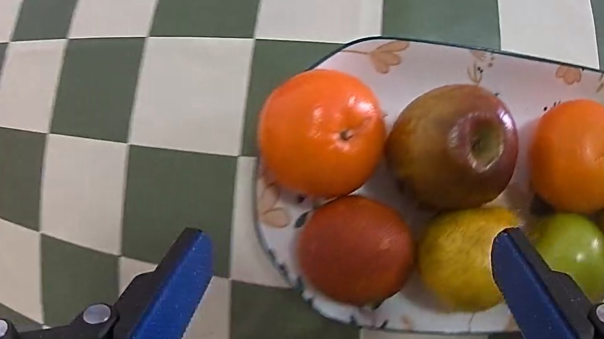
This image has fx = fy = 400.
To move the red apple farther from the frame's centre, would a left or right pan of the camera help?
(a) left (b) right
=> (a)
To put the red apple at the image centre by sliding the object itself, should it move left or right?
(a) right (b) left
=> (b)
